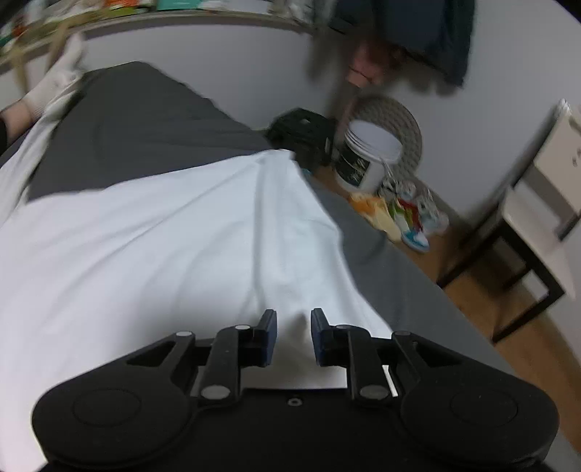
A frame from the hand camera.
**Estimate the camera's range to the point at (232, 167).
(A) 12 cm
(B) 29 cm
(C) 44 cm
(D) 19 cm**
B

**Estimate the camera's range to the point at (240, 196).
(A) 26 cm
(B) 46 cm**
A

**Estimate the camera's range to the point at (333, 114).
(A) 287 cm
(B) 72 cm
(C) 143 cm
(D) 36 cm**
C

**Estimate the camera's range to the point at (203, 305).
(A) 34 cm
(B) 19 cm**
B

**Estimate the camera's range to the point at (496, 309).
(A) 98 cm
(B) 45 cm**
A

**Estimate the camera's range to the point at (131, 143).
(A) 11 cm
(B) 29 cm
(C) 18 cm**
B

